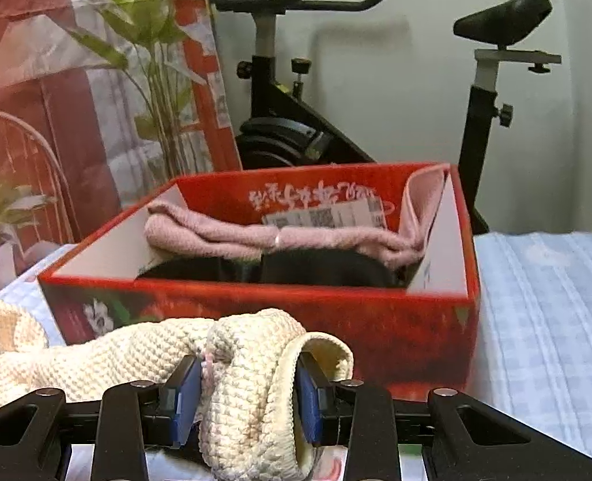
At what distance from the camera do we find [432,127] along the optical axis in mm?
1225

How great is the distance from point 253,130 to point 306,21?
1.457 feet

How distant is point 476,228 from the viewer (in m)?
1.036

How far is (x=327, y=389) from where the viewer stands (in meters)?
0.098

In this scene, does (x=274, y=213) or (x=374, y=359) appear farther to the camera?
(x=274, y=213)

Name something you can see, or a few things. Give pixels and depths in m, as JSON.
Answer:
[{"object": "checked blue cloth", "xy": [585, 322], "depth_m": 0.331}, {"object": "red box", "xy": [373, 331], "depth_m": 0.216}]

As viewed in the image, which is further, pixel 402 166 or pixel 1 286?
pixel 1 286

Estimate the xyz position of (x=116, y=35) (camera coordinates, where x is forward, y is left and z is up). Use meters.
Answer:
(0.771, 0.361, 0.435)

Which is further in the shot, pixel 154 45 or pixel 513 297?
pixel 154 45

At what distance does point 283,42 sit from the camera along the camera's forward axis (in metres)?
1.345

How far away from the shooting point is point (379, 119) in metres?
1.297

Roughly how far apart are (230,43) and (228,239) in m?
1.085

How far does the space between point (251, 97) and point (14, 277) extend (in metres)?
0.798

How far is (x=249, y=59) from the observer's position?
121.8 cm

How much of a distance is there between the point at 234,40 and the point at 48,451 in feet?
4.561

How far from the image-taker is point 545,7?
670 mm

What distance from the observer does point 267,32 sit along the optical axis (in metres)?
1.061

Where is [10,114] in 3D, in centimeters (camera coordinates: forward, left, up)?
(60.1, 48.2, 22.7)
